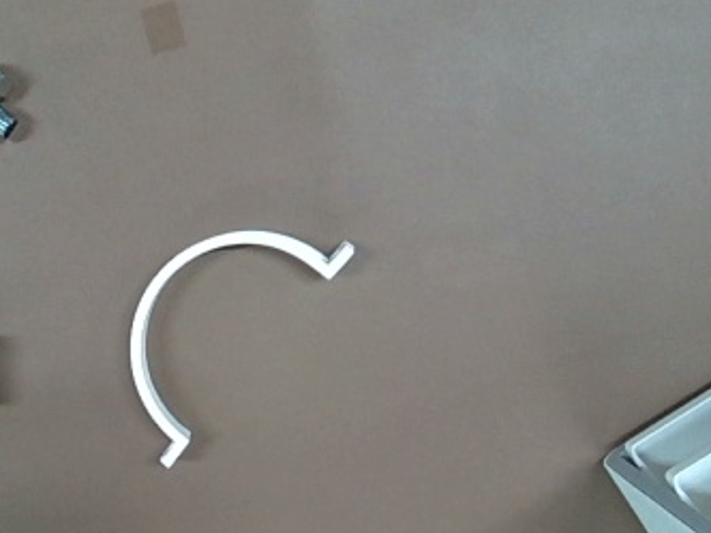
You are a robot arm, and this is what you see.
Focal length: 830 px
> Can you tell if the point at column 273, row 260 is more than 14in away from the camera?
yes
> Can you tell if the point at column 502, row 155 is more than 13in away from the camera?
yes
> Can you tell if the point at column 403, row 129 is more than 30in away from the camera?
no
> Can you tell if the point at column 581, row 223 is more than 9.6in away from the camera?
yes
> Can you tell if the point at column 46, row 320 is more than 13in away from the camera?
yes
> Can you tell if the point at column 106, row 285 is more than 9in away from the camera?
yes
